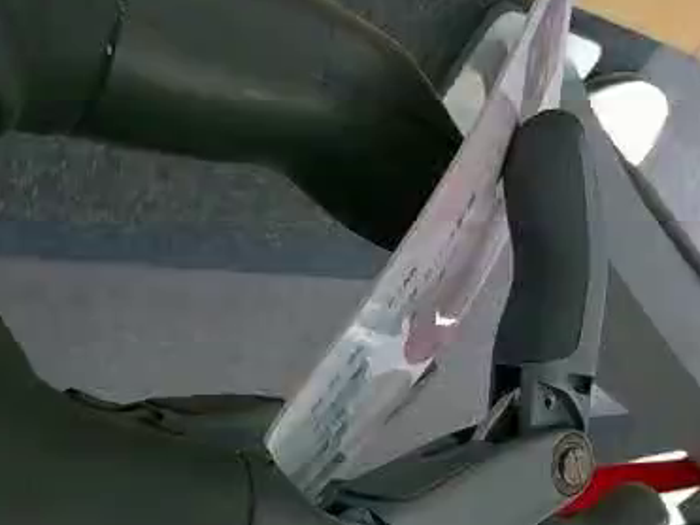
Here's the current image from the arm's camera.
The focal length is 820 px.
From where the picture was taken, the surface at <676, 68> is about 5.5 ft away.
Between the surface at <99, 380> and the surface at <125, 206>, the one that comes first in depth is the surface at <125, 206>.
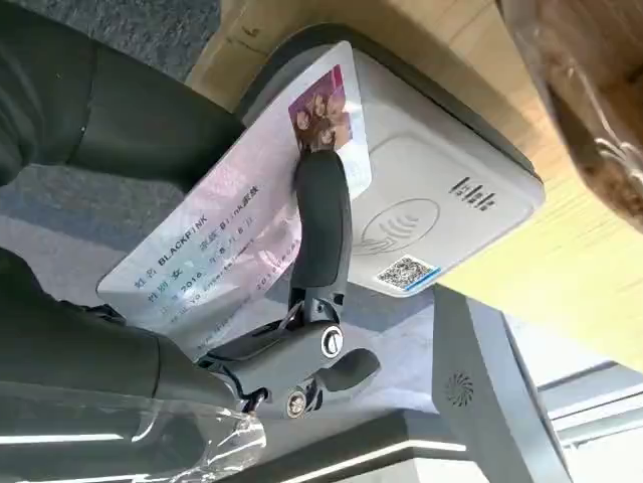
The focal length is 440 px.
From where the picture was taken, the surface at <577, 458> is about 10.4 ft away.
Between the surface at <454, 336> and the surface at <509, 460>, the one that comes first in depth is the surface at <509, 460>.
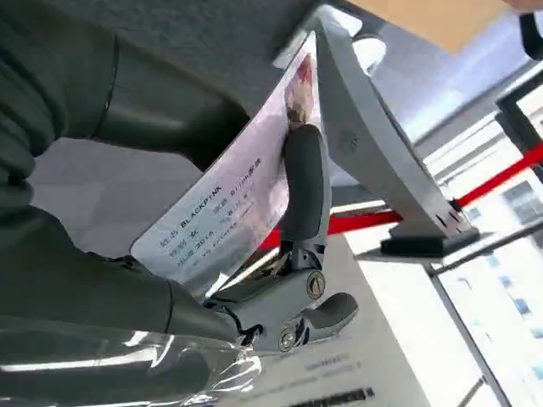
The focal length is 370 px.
From where the picture was taken, the surface at <332, 95> is about 4.4 ft away.
Between the surface at <519, 125> and the surface at <366, 47>, the one that comes first in depth is the surface at <366, 47>.
